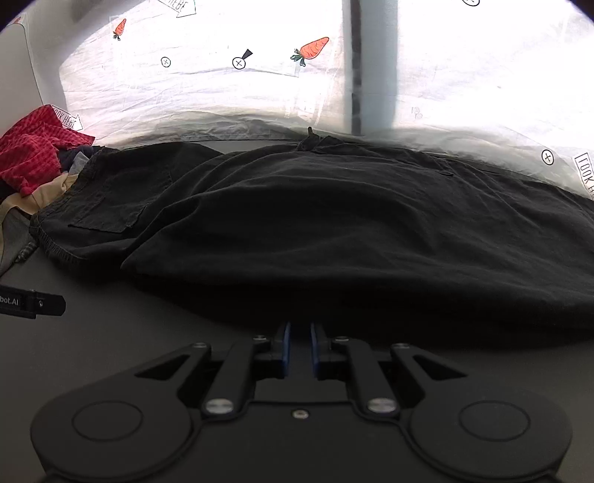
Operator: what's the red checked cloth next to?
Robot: It's next to the left end of the big dark garment.
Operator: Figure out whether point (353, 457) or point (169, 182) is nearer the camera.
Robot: point (353, 457)
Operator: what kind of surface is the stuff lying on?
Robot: a plain dark grey surface
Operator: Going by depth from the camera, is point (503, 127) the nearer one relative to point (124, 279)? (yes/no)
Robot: No
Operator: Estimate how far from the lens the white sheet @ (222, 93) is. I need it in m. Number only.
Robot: 0.449
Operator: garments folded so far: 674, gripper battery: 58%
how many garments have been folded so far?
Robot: 674 garments have been folded so far.
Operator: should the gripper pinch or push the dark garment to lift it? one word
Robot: Pinch
